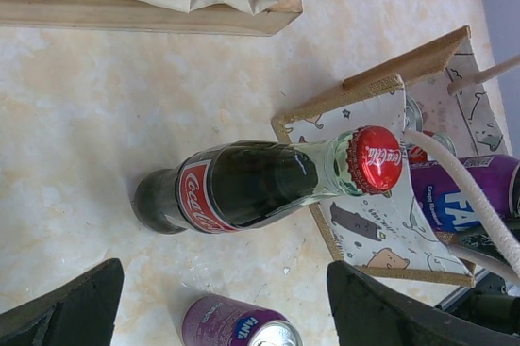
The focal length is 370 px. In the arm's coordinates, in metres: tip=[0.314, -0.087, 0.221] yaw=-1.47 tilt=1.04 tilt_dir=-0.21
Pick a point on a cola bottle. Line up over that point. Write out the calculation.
Cola bottle: pixel (240, 185)
Where the gripper would land: (123, 263)
Error right in the picture ~ 0.029 m
Error up in the picture ~ 0.044 m
Picture right, in the arm's axes = (cos(yaw), sin(yaw)) = (cos(-1.47), sin(-1.47)) = (0.101, -0.995)
Picture up, in the arm's axes = (-sin(yaw), cos(yaw)) = (0.995, 0.101)
Move = error right * picture right + error up * picture up = 0.029 * (0.101, -0.995) + 0.044 * (0.995, 0.101) = (0.047, -0.024) m
New position = tip + move = (0.314, -0.087) + (0.047, -0.024) = (0.361, -0.111) m
Length of the move = sqrt(0.047**2 + (-0.024)**2) = 0.053 m
Already lined up (within 0.02 m)? 0.053 >= 0.02, so no
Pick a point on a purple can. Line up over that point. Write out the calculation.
Purple can: pixel (445, 205)
Where the gripper would land: (123, 263)
Error right in the picture ~ 0.229 m
Error up in the picture ~ 0.046 m
Picture right, in the arm's axes = (cos(yaw), sin(yaw)) = (cos(-1.47), sin(-1.47)) = (0.101, -0.995)
Picture up, in the arm's axes = (-sin(yaw), cos(yaw)) = (0.995, 0.101)
Move = error right * picture right + error up * picture up = 0.229 * (0.101, -0.995) + 0.046 * (0.995, 0.101) = (0.069, -0.223) m
New position = tip + move = (0.314, -0.087) + (0.069, -0.223) = (0.383, -0.310) m
Length of the move = sqrt(0.069**2 + (-0.223)**2) = 0.233 m
Already lined up (within 0.02 m)? 0.233 >= 0.02, so no
